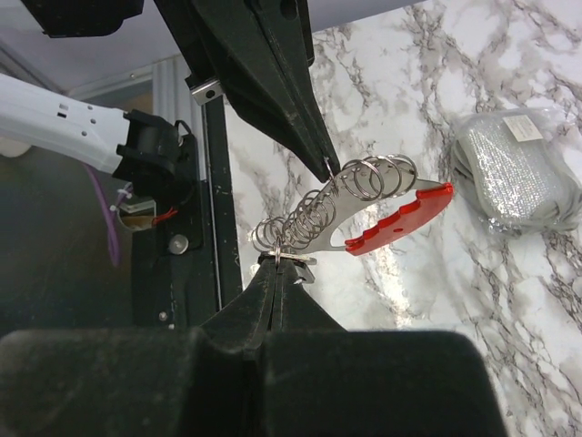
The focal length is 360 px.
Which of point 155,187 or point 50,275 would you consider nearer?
point 155,187

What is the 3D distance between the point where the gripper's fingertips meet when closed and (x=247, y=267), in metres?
0.347

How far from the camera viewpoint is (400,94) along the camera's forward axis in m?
0.540

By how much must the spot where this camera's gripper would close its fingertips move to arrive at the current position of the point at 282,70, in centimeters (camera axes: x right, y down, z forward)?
(0.1, -9.0, 1.8)

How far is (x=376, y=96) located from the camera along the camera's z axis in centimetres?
54.7

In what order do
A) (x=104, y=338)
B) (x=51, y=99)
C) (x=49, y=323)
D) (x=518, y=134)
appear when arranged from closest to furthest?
(x=104, y=338) → (x=51, y=99) → (x=518, y=134) → (x=49, y=323)

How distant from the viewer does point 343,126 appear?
54.0cm

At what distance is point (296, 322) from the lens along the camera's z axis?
0.082m

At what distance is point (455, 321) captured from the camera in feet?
1.356

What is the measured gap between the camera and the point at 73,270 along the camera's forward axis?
21.28 inches

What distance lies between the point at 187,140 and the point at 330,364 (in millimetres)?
594

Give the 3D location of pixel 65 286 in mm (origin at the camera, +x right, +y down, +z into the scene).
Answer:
(-343, 99, 533)

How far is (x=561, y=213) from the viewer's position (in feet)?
1.266

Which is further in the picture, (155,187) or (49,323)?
(49,323)

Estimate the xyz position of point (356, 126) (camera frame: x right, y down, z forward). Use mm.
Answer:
(95, -141, 535)

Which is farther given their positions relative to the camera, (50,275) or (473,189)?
(50,275)

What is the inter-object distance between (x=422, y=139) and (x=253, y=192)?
0.835ft

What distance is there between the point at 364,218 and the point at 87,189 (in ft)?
1.495

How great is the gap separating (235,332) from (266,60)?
130 millimetres

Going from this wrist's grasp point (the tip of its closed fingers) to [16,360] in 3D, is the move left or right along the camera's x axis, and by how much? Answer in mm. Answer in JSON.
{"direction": "left", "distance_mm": 19}

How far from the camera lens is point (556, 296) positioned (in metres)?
0.402

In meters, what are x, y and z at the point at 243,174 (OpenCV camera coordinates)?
(-0.076, -0.070, 0.545)

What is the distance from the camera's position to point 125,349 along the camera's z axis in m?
0.033

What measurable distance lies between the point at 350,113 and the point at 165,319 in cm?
40.0

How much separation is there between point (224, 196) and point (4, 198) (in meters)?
0.414

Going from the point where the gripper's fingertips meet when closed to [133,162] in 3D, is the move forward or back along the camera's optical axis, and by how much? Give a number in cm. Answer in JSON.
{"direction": "forward", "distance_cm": 26.4}

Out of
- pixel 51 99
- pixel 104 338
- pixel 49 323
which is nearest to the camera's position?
pixel 104 338
